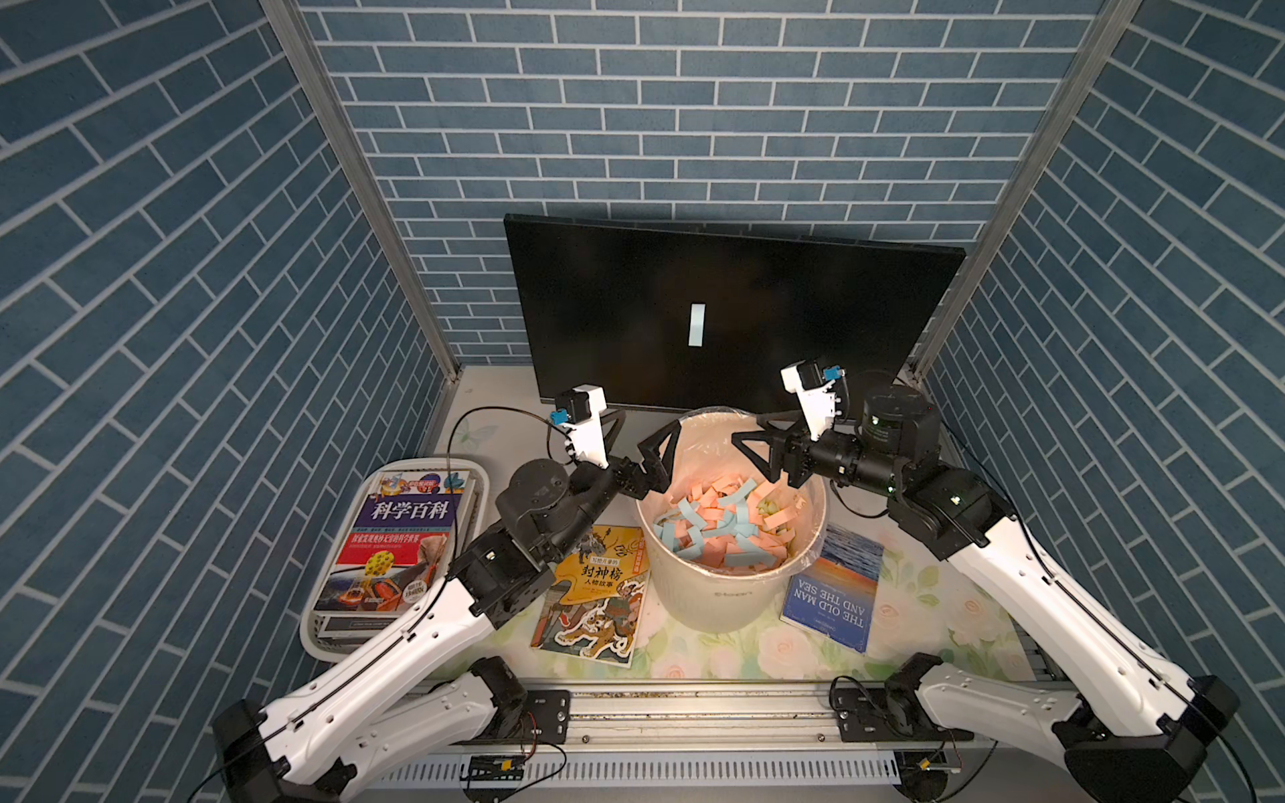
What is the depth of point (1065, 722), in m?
0.474
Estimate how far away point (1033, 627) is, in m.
0.443
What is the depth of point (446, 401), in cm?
122.2
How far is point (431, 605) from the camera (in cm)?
46.5
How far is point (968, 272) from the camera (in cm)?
103.9
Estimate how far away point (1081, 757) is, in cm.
43.0
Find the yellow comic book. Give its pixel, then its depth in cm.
(591, 610), 83.8 cm
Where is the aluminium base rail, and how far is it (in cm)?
(778, 729), 74.4 cm
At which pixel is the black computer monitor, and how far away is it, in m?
(668, 317), 0.745 m
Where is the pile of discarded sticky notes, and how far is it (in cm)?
(729, 523), 80.4 cm
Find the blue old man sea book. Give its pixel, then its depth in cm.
(832, 593), 86.2 cm
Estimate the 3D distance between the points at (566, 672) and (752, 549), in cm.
36.0
